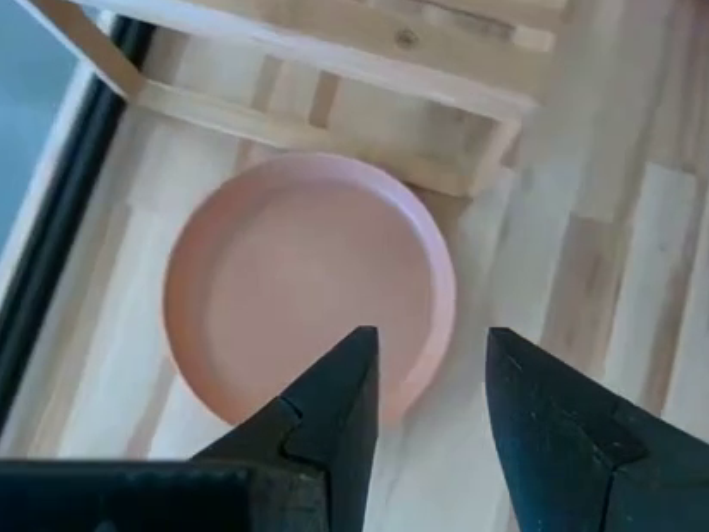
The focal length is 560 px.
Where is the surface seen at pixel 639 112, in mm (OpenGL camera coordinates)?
(201, 108, -377)

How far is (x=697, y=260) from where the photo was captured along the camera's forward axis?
0.358m

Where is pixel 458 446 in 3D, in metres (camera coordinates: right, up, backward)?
(0.067, -0.115, -0.353)

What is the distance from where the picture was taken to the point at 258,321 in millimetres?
372

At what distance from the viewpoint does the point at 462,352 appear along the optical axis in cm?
36.2

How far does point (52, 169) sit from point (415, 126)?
0.808 feet

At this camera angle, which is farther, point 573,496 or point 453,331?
point 453,331

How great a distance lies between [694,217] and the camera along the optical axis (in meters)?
0.363

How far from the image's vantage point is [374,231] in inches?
14.79

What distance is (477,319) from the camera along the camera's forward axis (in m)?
0.364

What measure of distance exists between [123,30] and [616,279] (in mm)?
380

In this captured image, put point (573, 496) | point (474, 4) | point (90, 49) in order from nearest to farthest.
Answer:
point (573, 496), point (474, 4), point (90, 49)

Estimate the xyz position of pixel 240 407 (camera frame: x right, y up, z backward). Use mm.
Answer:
(-72, -90, -361)

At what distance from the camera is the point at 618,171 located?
37.2 centimetres

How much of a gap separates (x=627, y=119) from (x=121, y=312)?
14.61 inches

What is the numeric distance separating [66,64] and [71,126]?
112.1 centimetres

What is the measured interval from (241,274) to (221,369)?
63 millimetres

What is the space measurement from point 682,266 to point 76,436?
414mm

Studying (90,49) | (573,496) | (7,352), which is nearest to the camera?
(573,496)

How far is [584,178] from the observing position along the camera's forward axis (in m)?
0.373

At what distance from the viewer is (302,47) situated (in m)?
0.228

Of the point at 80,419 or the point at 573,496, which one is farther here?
the point at 80,419

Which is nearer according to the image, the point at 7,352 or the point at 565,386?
the point at 565,386
